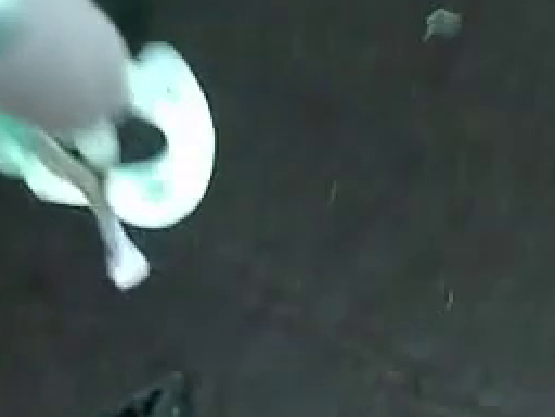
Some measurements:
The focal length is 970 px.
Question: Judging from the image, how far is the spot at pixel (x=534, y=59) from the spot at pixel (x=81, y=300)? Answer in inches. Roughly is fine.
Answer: 6in

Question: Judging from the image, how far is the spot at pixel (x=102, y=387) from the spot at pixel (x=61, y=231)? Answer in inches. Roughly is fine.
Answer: 2in

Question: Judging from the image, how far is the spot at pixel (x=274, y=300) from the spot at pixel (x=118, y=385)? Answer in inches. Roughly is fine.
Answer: 2in

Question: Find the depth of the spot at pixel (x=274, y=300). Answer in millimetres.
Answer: 276mm

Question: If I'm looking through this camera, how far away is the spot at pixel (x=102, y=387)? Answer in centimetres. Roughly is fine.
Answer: 27cm

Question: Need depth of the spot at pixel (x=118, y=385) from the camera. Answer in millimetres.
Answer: 271mm

